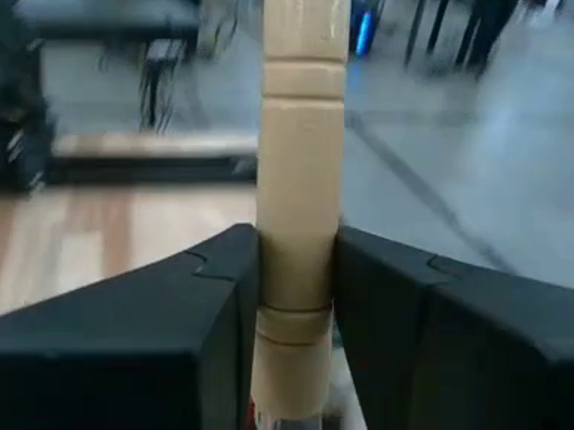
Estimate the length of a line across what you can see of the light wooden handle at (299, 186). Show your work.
True span ≈ 1.6 cm
Opposite edges: (258, 185), (338, 188)
Span in pixels = √((338 − 258)² + (188 − 185)²) = 80 px
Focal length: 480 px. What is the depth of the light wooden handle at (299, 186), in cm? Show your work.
Distance from the camera = focal length × true span / span in pixels = 480 × 1.6 / 80 = 9.6 cm
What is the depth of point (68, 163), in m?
0.702
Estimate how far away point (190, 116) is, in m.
3.174
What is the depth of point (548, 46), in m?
5.721
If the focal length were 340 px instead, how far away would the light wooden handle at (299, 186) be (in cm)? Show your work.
Distance from the camera = focal length × true span / span in pixels = 340 × 1.6 / 80 = 6.8 cm
